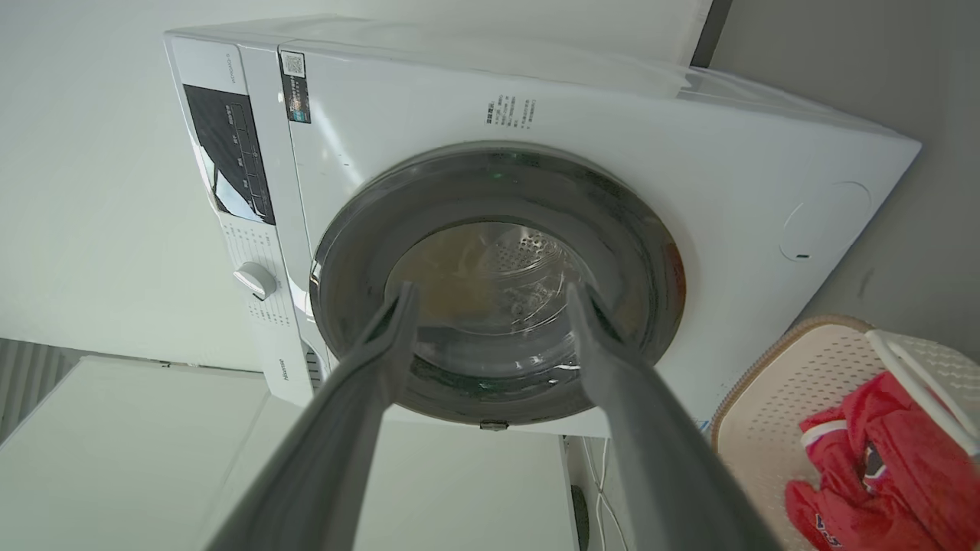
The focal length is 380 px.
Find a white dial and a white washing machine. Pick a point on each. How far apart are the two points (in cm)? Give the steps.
White dial: pixel (253, 274), depth ≈ 51.0 cm
White washing machine: pixel (491, 167), depth ≈ 37.4 cm
Difference across the image ≈ 33.9 cm
Depth difference = 51.0 - 37.4 = 13.6 cm
Straight-line distance = √(difference across the image² + depth difference²) = √(33.9² + 13.6²) = 36.5 cm
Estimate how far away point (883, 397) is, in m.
0.401
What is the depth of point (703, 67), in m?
0.834
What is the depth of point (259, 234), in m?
0.485
